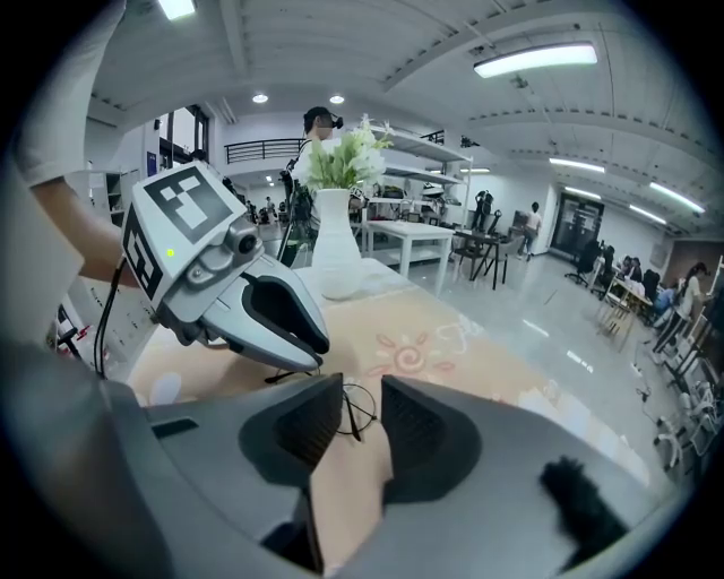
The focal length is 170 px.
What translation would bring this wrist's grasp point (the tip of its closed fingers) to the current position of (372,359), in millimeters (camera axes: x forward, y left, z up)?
(108, -16, -37)

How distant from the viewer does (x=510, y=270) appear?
9.083 ft

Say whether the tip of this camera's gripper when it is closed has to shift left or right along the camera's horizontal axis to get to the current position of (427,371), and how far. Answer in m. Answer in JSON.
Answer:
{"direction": "right", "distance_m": 0.084}

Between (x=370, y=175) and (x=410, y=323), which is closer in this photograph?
(x=370, y=175)

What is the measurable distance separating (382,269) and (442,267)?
1.440m

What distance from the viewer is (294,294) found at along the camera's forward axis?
16.2cm

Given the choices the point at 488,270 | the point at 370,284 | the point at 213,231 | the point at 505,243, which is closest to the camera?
the point at 213,231

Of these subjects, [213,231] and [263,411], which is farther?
[213,231]

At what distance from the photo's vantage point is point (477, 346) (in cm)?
22.4

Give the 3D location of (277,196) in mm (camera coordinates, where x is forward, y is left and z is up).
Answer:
(4048, 2447, 2623)

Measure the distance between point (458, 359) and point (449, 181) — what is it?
3.147 meters

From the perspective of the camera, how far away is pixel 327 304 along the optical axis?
1.070ft

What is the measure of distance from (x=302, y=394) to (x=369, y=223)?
1.994 meters

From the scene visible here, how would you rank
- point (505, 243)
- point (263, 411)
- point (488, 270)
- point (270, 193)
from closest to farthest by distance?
point (263, 411) → point (505, 243) → point (488, 270) → point (270, 193)

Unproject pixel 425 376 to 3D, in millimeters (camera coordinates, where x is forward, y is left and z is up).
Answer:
(189, -73, -105)

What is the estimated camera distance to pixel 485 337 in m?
0.240

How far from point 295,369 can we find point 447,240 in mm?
1747

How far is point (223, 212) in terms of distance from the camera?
0.105 metres

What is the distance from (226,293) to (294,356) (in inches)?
2.95

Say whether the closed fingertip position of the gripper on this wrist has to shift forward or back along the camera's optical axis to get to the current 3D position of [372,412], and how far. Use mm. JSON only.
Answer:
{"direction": "forward", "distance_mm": 46}

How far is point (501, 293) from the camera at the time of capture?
2.023 metres

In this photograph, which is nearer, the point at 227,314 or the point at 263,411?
the point at 263,411

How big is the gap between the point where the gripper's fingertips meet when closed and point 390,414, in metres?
0.036

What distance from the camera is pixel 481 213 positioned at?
12.538 feet

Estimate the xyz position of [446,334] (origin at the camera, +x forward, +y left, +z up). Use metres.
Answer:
(0.253, -0.129, -0.070)

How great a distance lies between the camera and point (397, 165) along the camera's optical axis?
1813 millimetres

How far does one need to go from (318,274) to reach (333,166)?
195 mm
